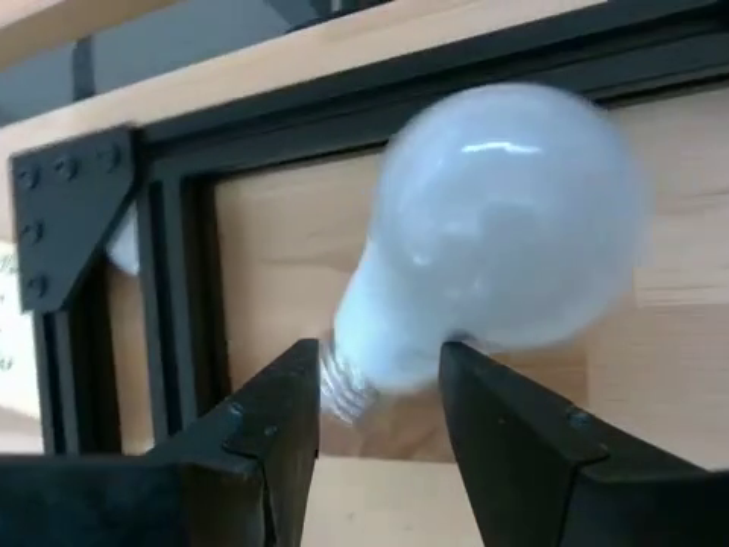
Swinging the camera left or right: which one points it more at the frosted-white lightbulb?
right
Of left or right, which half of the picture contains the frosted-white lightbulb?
right
